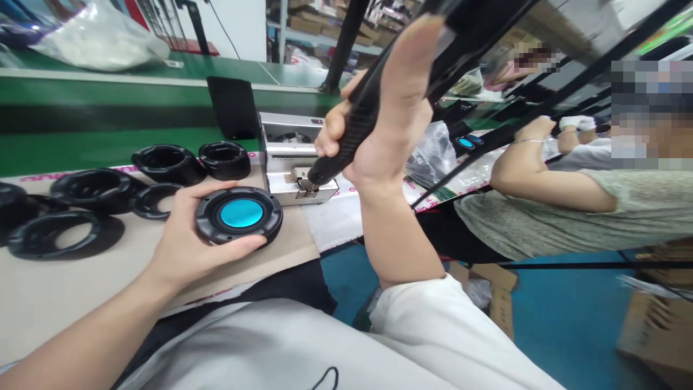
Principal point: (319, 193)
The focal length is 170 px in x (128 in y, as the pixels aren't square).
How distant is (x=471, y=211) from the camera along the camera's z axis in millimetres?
661

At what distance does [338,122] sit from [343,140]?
0.022m

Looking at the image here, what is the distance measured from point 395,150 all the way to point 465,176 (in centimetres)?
64.9

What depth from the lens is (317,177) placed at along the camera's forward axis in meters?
0.214

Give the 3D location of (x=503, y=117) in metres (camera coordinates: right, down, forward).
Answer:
(1.229, -0.673, 1.133)

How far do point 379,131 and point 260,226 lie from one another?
0.151m

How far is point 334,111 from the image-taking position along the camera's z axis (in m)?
0.138

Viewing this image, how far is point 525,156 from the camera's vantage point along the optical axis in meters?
0.444

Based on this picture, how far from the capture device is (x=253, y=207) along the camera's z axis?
0.601 feet

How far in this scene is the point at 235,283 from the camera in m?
0.256

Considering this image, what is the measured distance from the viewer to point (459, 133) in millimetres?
531

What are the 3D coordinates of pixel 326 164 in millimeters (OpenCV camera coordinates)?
(7, -43, 193)

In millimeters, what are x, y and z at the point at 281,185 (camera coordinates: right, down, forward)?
(-66, -16, 290)

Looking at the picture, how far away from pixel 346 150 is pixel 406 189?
15.73 inches

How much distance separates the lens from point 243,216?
0.176 m

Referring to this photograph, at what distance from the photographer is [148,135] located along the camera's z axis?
623mm
